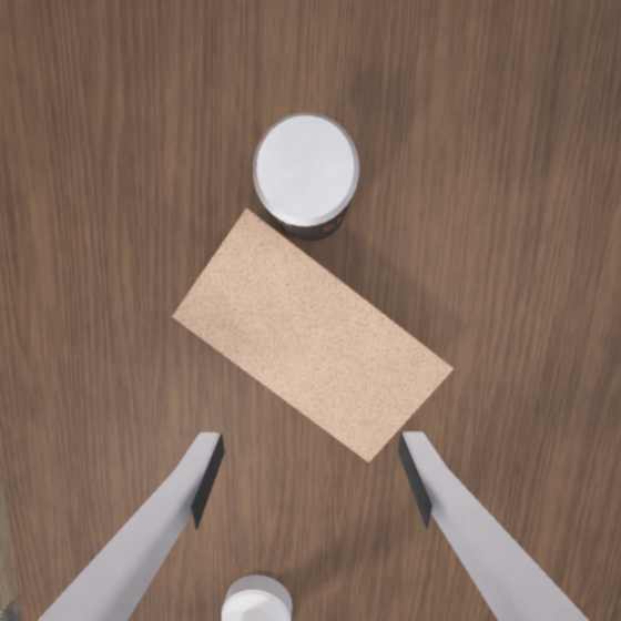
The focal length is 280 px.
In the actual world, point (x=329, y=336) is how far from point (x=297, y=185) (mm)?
~136 millimeters

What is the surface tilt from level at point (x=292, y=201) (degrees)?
~0°

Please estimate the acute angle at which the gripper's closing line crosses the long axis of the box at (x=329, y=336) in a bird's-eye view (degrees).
~38°

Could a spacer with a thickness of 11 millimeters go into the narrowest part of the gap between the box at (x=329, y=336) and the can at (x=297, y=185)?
No

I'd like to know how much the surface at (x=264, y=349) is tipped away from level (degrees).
~0°

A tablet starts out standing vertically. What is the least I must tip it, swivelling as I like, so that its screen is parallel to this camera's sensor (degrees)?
~81°

